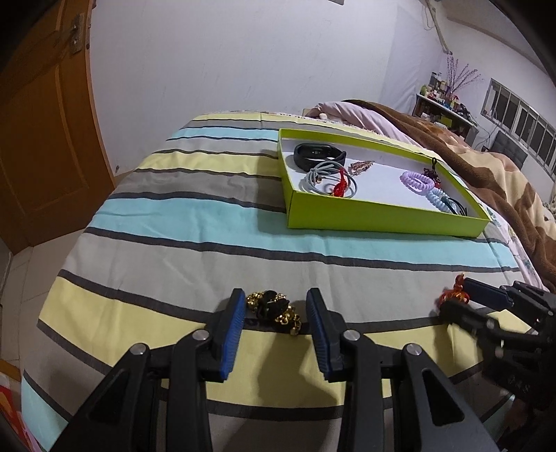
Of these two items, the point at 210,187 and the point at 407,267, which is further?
the point at 210,187

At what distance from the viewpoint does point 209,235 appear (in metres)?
0.156

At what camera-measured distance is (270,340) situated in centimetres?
11.0

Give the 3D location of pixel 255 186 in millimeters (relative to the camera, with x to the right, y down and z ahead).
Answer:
(-18, -51, 204)

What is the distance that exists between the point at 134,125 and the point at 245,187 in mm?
1126

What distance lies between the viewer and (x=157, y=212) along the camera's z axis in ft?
0.548

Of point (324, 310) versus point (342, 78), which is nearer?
point (324, 310)

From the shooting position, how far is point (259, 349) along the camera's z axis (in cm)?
10.6

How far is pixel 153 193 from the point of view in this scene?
18.3 centimetres

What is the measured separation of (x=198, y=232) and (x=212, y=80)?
1.148 m

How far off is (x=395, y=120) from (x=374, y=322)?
0.705 metres

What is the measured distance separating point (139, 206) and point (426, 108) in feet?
8.998

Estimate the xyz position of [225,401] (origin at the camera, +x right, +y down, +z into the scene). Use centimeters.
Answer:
(-2.5, 8.2, 8.3)

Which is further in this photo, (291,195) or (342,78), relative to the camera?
(342,78)

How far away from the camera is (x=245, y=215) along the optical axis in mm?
175

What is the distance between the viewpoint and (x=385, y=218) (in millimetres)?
162

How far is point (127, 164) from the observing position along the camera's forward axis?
38.12 inches
